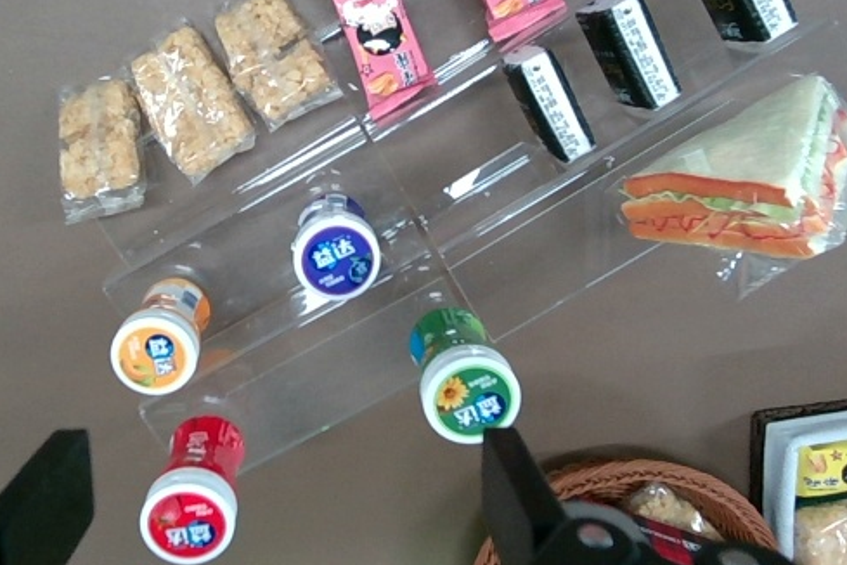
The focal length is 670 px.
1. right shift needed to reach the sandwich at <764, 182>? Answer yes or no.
yes
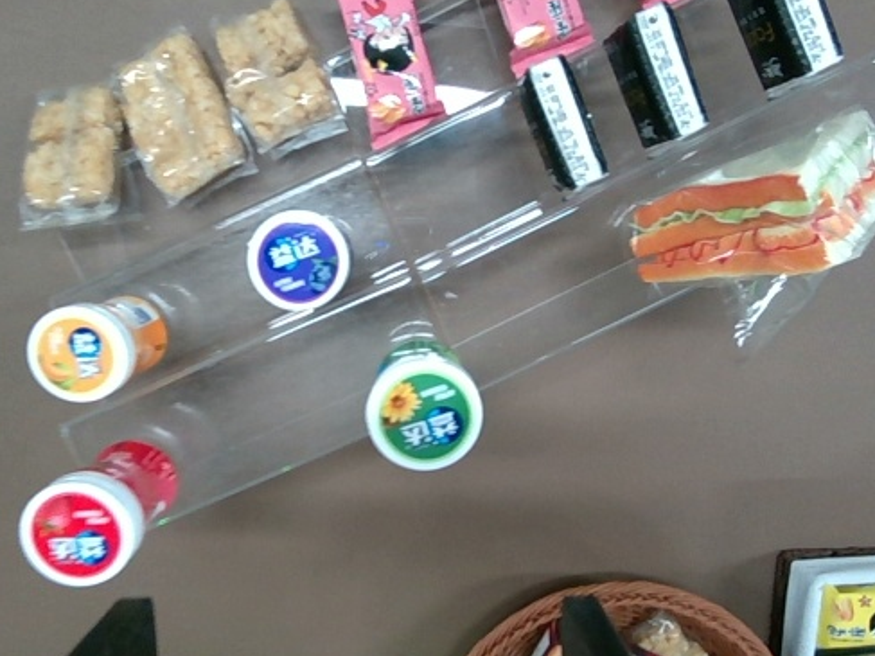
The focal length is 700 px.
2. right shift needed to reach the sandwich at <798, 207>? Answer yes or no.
yes
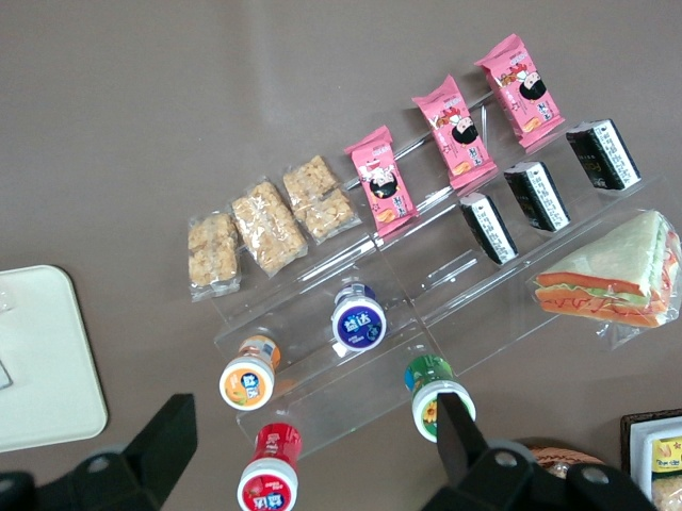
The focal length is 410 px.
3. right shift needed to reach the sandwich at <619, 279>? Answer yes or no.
yes
